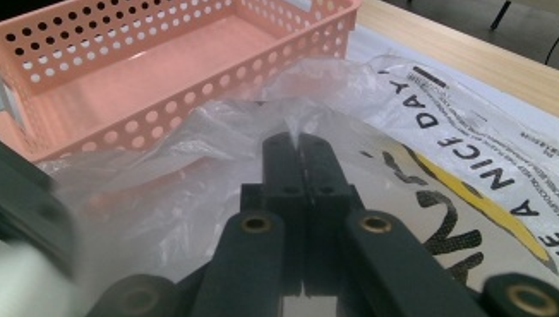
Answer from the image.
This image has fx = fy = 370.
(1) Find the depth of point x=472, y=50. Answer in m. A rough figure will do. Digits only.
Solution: 0.42
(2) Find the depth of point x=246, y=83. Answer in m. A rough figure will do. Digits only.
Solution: 0.29
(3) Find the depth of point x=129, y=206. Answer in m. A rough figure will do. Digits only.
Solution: 0.21
